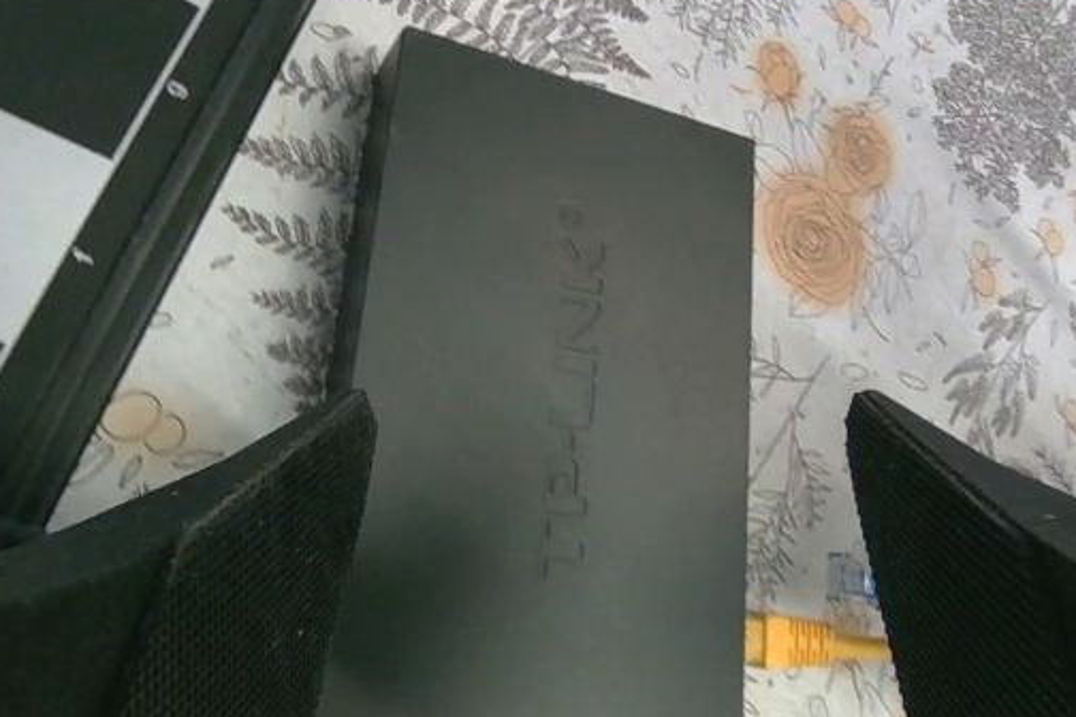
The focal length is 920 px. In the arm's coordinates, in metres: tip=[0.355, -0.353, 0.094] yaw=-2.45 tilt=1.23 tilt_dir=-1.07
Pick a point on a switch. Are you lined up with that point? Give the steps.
Switch: pixel (551, 406)
Where the gripper would land if lowered straight down: (488, 442)
Error right in the picture ≈ 0.015 m
Error up in the picture ≈ 0.008 m
Picture right, in the arm's axes = (cos(yaw), sin(yaw)) = (cos(-2.45), sin(-2.45)) = (-0.770, -0.638)
Picture up, in the arm's axes = (-sin(yaw), cos(yaw)) = (0.638, -0.770)
Move = error right × picture right + error up × picture up = 0.015 × (-0.770, -0.638) + 0.008 × (0.638, -0.770) = (-0.006, -0.016) m
New position = tip + move = (0.355, -0.353) + (-0.006, -0.016) = (0.349, -0.369) m
Distance to move = √((-0.006)² + (-0.016)²) = 0.017 m
Lined up (within 0.02 m)? 0.017 < 0.02, so yes
